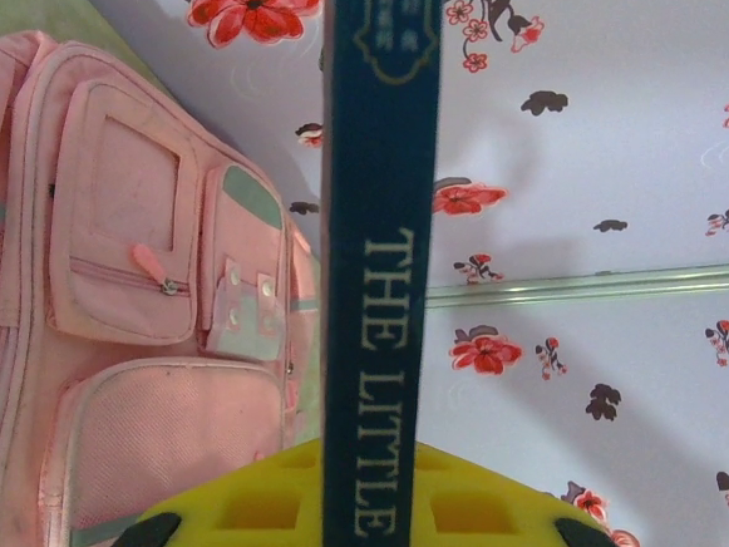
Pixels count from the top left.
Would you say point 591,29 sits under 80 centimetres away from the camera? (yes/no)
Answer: yes
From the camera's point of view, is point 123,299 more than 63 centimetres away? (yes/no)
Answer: no
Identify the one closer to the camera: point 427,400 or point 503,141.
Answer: point 503,141
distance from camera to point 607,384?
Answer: 75.4 centimetres
